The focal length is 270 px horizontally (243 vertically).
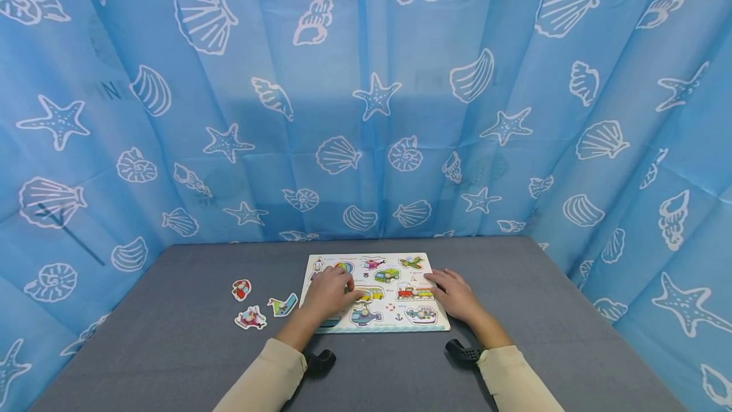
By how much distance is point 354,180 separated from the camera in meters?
0.628

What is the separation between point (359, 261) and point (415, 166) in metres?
0.290

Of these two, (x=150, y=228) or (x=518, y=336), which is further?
(x=150, y=228)

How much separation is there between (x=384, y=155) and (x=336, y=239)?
30.5cm

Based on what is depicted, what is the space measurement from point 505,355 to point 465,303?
0.337 ft

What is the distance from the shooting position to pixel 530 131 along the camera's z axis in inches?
22.63

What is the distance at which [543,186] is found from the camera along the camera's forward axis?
2.185ft

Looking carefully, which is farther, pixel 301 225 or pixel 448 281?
pixel 301 225

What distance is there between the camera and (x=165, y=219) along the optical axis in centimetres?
71.0

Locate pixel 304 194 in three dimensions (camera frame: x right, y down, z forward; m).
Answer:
(-0.138, -0.027, 0.657)

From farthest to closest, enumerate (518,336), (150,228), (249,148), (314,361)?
(150,228), (249,148), (518,336), (314,361)

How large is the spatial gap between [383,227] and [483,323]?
0.345 metres

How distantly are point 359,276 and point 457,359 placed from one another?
0.264 m

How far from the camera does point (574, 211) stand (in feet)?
2.253

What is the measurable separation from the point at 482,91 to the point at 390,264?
45.7cm

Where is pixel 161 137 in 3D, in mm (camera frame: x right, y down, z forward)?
(-427, -160, 581)

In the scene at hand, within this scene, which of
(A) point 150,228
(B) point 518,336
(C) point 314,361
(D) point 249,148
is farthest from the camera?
(A) point 150,228

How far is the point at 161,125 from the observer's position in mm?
564

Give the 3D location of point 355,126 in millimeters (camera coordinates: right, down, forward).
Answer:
(-13, -178, 555)

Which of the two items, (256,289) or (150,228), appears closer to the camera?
(256,289)

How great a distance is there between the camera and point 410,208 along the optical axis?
26.46 inches

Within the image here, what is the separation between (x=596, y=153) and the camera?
0.612 meters

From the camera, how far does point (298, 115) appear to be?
21.14 inches
